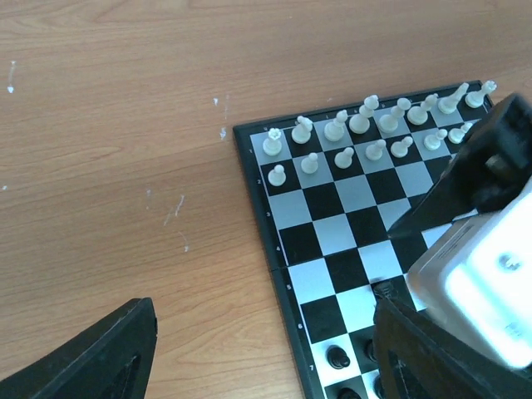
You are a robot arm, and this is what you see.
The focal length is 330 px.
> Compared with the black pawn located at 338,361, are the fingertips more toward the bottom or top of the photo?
Top.
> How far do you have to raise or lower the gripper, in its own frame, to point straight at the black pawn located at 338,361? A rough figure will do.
Down by 145 millimetres.
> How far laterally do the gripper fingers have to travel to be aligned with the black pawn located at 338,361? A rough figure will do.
Right by 57 millimetres.
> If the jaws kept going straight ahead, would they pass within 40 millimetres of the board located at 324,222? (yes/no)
No.
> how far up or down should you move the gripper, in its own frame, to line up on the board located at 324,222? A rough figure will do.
Down by 67 millimetres.
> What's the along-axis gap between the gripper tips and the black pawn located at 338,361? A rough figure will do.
103 millimetres.
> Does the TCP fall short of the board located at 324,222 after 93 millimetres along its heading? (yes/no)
Yes.
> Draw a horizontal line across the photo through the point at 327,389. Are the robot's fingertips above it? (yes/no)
Yes.
